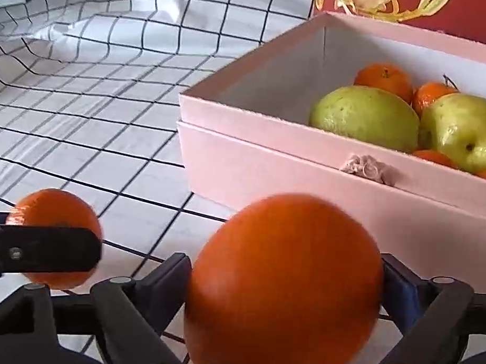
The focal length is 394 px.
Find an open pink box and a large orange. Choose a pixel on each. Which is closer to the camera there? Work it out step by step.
Open pink box: at (382, 203), depth ≈ 17.2 cm
Large orange: at (283, 281), depth ≈ 10.7 cm
Compare the depths: 10.7 < 17.2
Answer: large orange
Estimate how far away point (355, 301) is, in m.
0.110
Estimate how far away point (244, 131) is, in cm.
19.4
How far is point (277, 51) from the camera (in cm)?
27.9
